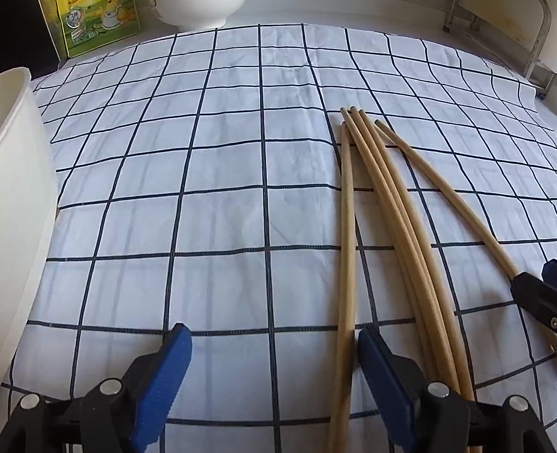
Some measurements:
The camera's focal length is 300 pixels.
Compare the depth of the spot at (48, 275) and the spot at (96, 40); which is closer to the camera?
spot at (48, 275)
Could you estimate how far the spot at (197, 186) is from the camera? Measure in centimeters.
16.5
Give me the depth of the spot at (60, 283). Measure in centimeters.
12.9
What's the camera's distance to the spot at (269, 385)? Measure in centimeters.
10.7
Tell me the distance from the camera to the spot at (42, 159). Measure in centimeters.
12.7
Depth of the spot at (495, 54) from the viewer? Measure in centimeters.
32.6
